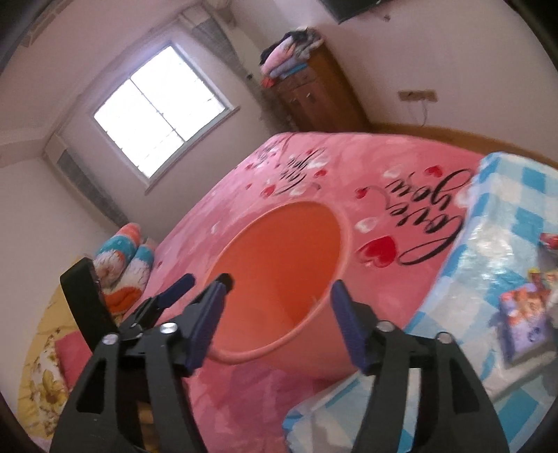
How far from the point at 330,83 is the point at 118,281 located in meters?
2.209

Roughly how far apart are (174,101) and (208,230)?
2121mm

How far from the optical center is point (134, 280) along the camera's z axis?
113.1 cm

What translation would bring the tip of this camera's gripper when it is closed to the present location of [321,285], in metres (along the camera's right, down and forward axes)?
(0.066, 0.053, 0.216)

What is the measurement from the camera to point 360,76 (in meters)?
1.379

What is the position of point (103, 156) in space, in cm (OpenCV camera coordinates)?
(-219.1, -92.6, 185.1)

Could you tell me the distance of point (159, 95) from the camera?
196.1 centimetres

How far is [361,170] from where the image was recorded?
634 mm

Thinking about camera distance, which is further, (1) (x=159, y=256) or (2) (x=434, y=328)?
(1) (x=159, y=256)

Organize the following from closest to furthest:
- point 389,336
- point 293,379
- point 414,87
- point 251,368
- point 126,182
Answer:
point 389,336, point 293,379, point 251,368, point 414,87, point 126,182

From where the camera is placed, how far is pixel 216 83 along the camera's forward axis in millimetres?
2078

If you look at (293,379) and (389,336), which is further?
(293,379)

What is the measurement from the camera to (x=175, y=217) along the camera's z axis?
99.13 inches

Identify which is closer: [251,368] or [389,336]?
[389,336]

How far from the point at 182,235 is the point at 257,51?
2424 mm

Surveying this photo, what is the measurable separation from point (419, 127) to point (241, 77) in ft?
6.736

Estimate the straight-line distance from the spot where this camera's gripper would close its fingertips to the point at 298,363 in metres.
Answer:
0.111

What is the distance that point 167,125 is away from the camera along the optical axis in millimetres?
2176

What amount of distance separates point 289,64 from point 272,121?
1125 millimetres

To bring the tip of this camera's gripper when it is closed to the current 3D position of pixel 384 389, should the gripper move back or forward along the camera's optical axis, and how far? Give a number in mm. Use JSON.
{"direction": "back", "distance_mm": 81}

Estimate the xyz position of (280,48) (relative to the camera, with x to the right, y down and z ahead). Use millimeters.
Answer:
(-5, -1465, 1255)

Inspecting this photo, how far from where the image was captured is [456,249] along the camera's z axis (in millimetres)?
232

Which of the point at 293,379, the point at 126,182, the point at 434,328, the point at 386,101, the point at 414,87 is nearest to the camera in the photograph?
the point at 434,328

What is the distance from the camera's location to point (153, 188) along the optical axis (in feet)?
7.477

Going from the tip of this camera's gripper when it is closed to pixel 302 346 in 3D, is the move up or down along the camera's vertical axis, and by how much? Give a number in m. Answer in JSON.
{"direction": "down", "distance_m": 0.062}

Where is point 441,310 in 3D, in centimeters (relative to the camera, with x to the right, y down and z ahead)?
(19.2, 9.5, 19.2)

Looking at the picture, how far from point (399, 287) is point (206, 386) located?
52.4 cm
